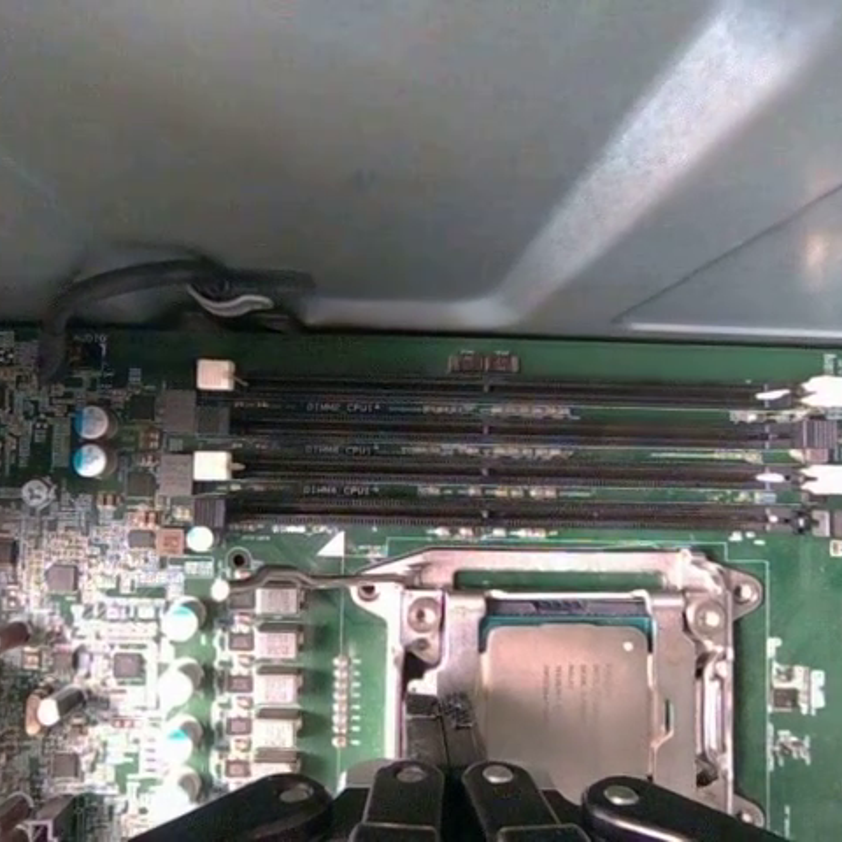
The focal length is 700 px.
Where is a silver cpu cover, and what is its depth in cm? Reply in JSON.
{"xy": [597, 676], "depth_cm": 16.4}
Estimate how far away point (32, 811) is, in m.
0.164
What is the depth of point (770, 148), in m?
0.077
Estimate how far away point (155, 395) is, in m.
0.172
